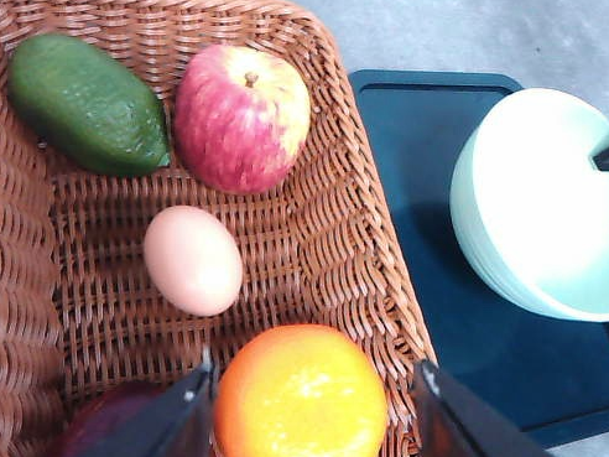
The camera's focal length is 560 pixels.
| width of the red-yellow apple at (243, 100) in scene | 2.6 in. |
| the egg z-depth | 10.4 in. |
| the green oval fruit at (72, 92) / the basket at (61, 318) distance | 4.3 in. |
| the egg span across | 2.2 in. |
